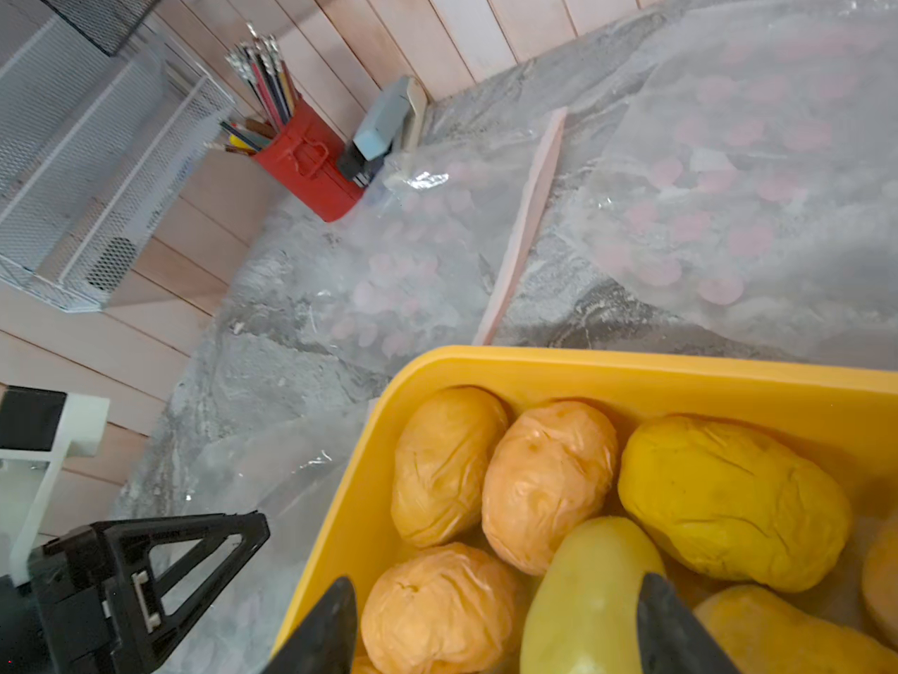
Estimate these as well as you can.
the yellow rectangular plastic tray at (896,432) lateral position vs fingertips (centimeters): right: 14.2
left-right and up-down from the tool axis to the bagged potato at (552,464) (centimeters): right: 2.4, down: 6.8
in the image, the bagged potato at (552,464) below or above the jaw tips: above
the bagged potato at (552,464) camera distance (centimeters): 23.1
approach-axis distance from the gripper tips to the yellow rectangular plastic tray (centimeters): 7.6
